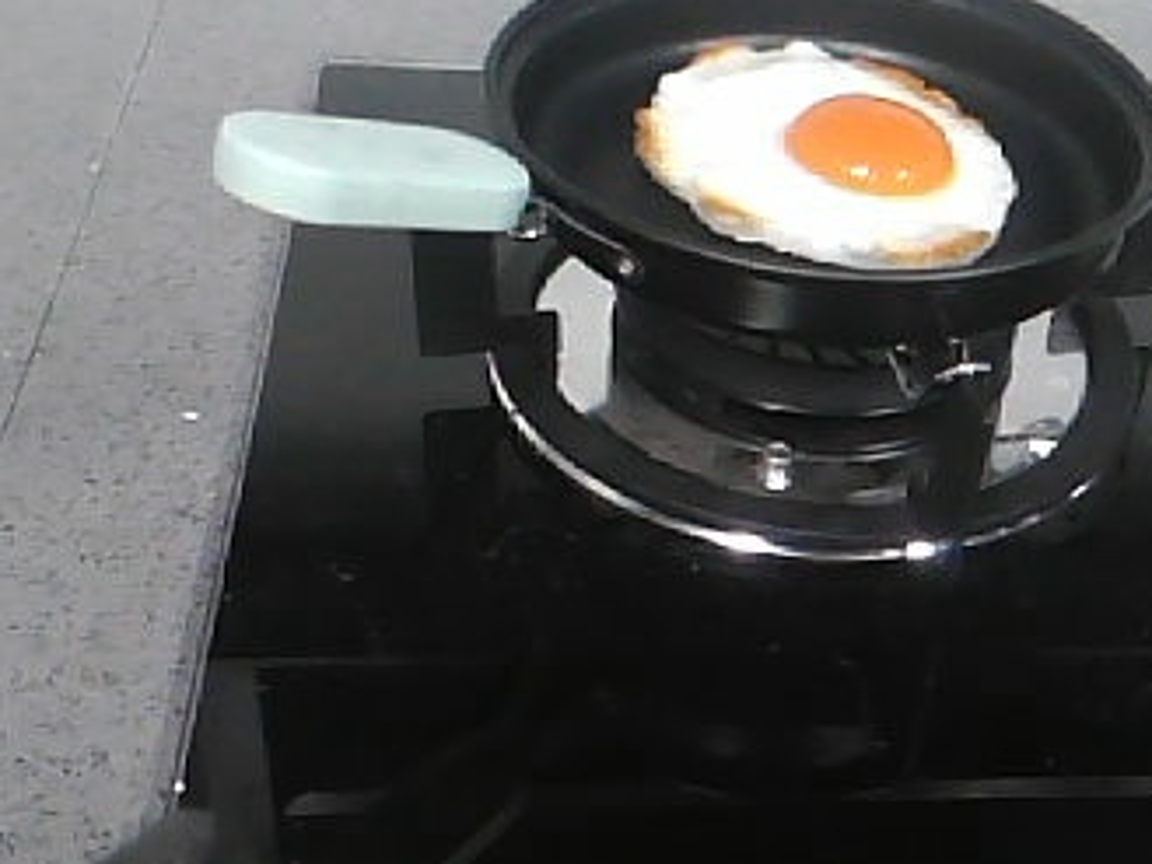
d(the egg @ [814, 155], the pale green handle @ [348, 173]) ... 5.3 inches
foreground pick, the pan @ [1080, 120] vs the pale green handle ... The pale green handle
the pale green handle size along longest axis ... 2.4 inches
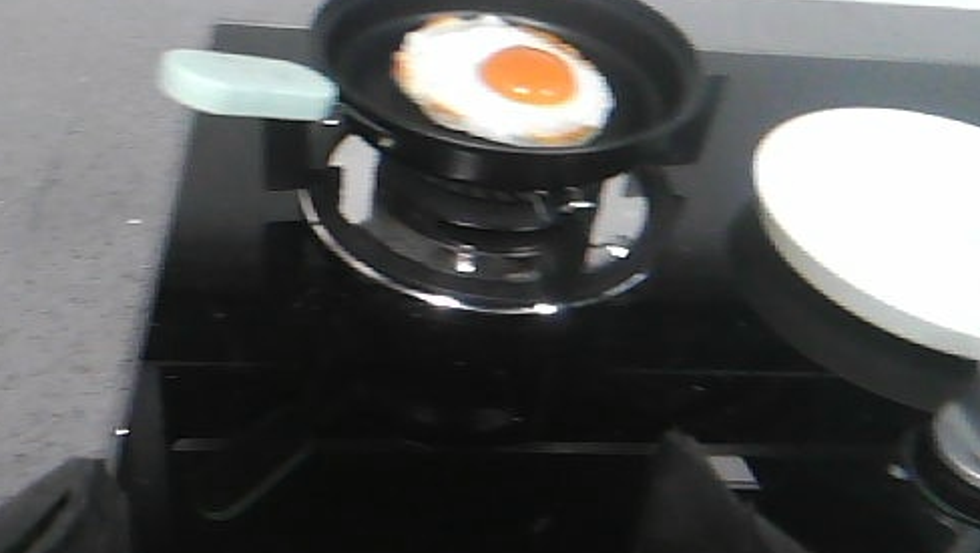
d(the pan @ [649, 65], the pale green handle @ [229, 85]) ... 8.0 inches
foreground pick, the pan vs the pale green handle ... The pale green handle
